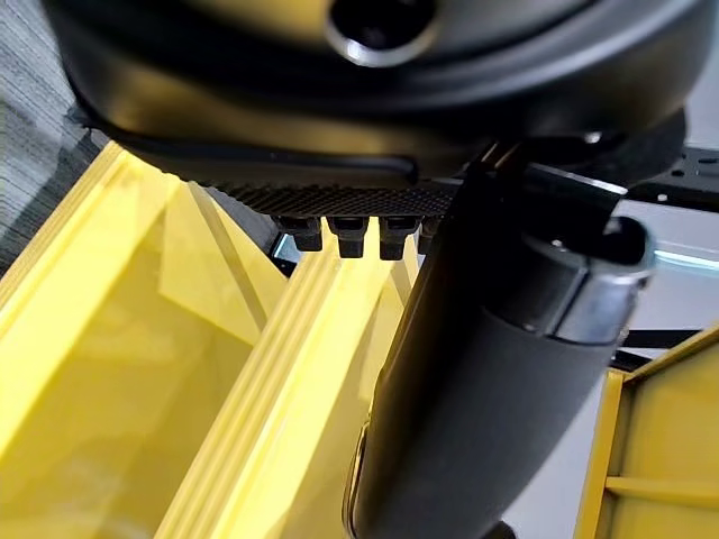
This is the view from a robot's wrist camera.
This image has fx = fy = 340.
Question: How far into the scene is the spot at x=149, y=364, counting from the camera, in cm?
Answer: 58.1

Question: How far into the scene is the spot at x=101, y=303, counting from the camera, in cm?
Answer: 49.5

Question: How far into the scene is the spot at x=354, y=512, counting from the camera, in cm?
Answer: 10.4

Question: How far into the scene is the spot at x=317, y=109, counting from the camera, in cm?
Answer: 5.1

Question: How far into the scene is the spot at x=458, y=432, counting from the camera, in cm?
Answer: 7.4

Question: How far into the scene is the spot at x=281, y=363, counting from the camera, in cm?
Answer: 30.3

